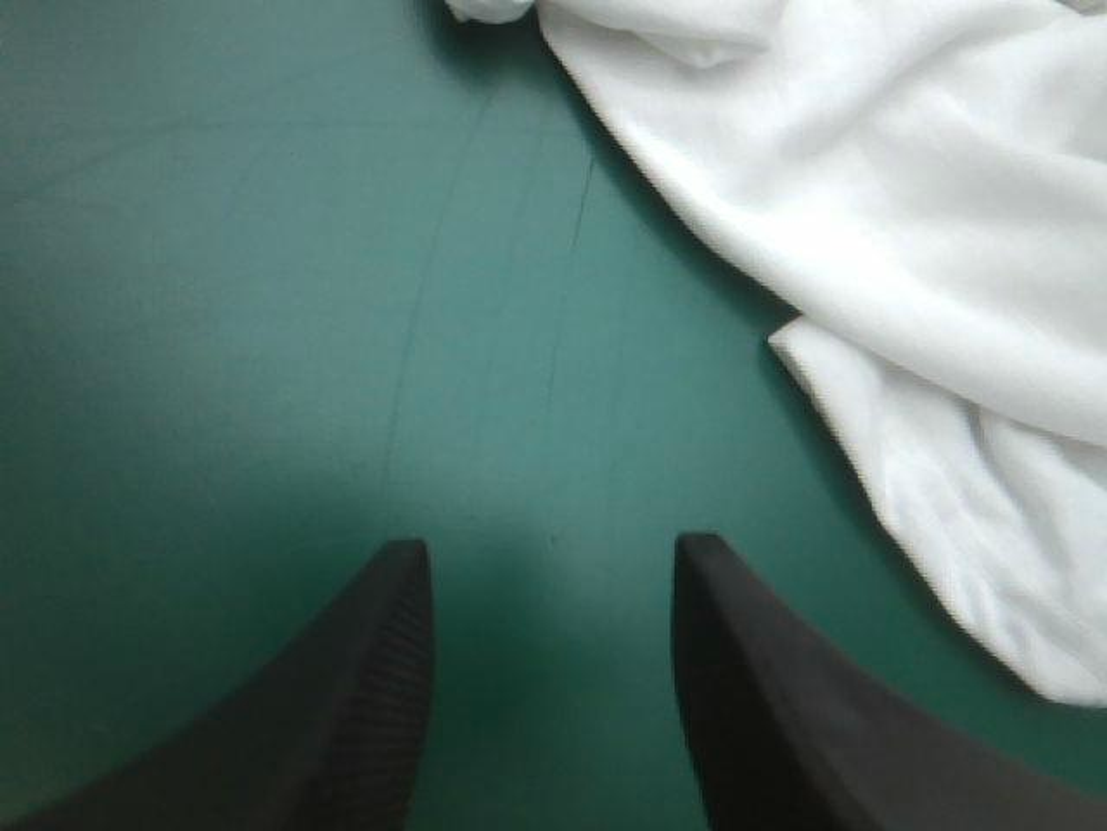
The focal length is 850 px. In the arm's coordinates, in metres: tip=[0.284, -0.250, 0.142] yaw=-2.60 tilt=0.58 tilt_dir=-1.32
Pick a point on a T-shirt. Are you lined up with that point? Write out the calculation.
T-shirt: at (900, 224)
Where the gripper would land: (498, 579)
Offset right in the image ≈ 0.100 m
Offset up in the image ≈ 0.082 m
Image right, in the arm's axes = (cos(yaw), sin(yaw)) = (cos(-2.60), sin(-2.60)) = (-0.857, -0.516)
Image up, in the arm's axes = (-sin(yaw), cos(yaw)) = (0.516, -0.857)
Move = offset right · image right + offset up · image up = 0.100 · (-0.857, -0.516) + 0.082 · (0.516, -0.857) = (-0.043, -0.122) m
New position = tip + move = (0.284, -0.250) + (-0.043, -0.122) = (0.241, -0.372) m
Length of the move = √((-0.043)² + (-0.122)²) = 0.129 m
Lined up (within 0.02 m)? 0.129 ≥ 0.02, so no
